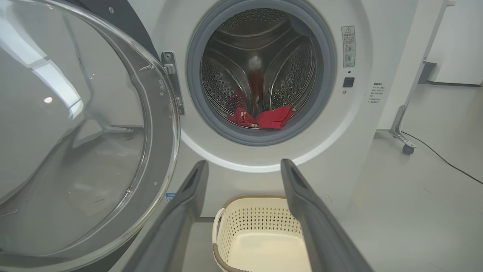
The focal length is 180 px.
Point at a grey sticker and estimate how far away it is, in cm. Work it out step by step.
Position in the image: (348, 29)
Edges: (347, 26), (350, 66)
Size in the image = sqrt((350 - 347)**2 + (66 - 26)**2) = 40 px
True size ~ 7.6 cm
Depth = focal length * true size / size in the image = 180 * 7.6 / 40 = 34.2 cm
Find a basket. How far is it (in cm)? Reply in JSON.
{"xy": [259, 244], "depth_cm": 52.8}
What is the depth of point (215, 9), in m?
0.35
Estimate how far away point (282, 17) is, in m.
0.39
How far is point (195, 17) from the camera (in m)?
0.35
